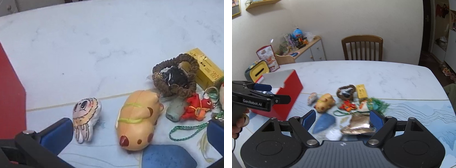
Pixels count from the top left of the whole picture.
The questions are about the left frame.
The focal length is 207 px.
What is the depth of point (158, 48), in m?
0.378
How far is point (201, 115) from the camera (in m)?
0.271
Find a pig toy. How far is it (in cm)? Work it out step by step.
Pixel: (139, 123)
Edge pixels: (126, 150), (148, 90)
Apparent span = √((148 − 126)² + (150 − 90)²) = 64 px
Actual span ≈ 7.7 cm
Depth = focal length × actual span ÷ apparent span = 207 × 7.7 ÷ 64 = 24.9 cm
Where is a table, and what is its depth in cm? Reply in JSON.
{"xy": [118, 27], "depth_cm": 41.7}
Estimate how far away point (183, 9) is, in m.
0.483
